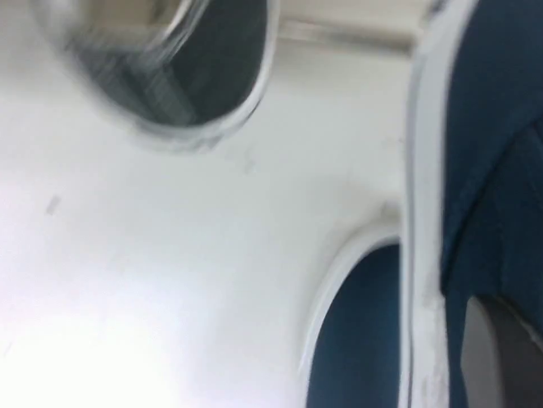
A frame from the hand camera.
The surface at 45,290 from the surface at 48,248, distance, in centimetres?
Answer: About 2.3 cm, straight-line.
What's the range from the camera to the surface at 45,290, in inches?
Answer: Somewhere near 10.9 in.
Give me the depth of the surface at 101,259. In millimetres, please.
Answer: It's about 274 mm away.
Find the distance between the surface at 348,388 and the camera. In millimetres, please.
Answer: 268 mm or so.
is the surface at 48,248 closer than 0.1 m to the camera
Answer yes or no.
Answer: No.
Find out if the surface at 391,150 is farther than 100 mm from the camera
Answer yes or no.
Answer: Yes.
